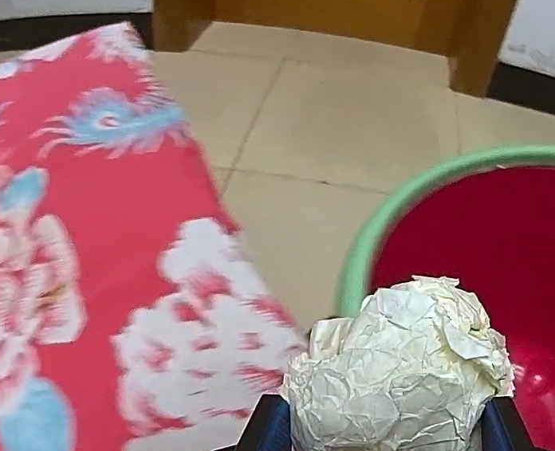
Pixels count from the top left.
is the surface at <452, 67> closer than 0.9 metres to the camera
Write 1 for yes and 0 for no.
0
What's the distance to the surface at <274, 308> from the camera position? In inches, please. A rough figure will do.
7 inches.
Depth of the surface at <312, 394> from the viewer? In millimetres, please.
109 millimetres.
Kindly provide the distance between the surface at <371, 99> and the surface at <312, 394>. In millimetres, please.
1233 millimetres.
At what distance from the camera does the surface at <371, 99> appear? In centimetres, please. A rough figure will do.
126 centimetres.
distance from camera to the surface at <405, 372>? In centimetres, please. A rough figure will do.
10 centimetres.
